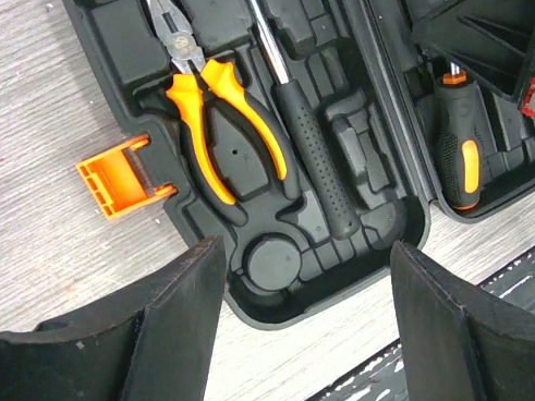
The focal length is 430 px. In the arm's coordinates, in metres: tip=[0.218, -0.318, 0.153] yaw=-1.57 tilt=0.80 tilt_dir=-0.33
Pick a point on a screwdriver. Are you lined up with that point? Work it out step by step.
Screwdriver: pixel (459, 163)
Going straight down, the gripper lands at: (246, 202)
Error right in the image ≈ 0.141 m
Error up in the image ≈ 0.023 m
Image right, in the arm's axes = (cos(yaw), sin(yaw)) = (cos(-1.57), sin(-1.57)) = (0.001, -1.000)
Image up, in the arm's axes = (-sin(yaw), cos(yaw)) = (1.000, 0.001)
Move = error right × image right + error up × image up = 0.141 × (0.001, -1.000) + 0.023 × (1.000, 0.001) = (0.023, -0.141) m
New position = tip + move = (0.218, -0.318) + (0.023, -0.141) = (0.241, -0.459) m
Distance to move = √(0.023² + (-0.141)²) = 0.143 m
Lined up (within 0.02 m)? 0.143 ≥ 0.02, so no
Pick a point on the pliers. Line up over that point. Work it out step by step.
Pliers: pixel (171, 25)
Going straight down, the gripper lands at: (246, 202)
Error right in the image ≈ -0.041 m
Error up in the image ≈ 0.097 m
Image right, in the arm's axes = (cos(yaw), sin(yaw)) = (cos(-1.57), sin(-1.57)) = (0.001, -1.000)
Image up, in the arm's axes = (-sin(yaw), cos(yaw)) = (1.000, 0.001)
Move = error right × image right + error up × image up = -0.041 × (0.001, -1.000) + 0.097 × (1.000, 0.001) = (0.097, 0.041) m
New position = tip + move = (0.218, -0.318) + (0.097, 0.041) = (0.315, -0.277) m
Distance to move = √(0.097² + 0.041²) = 0.105 m
Lined up already (within 0.02 m)? 0.105 ≥ 0.02, so no
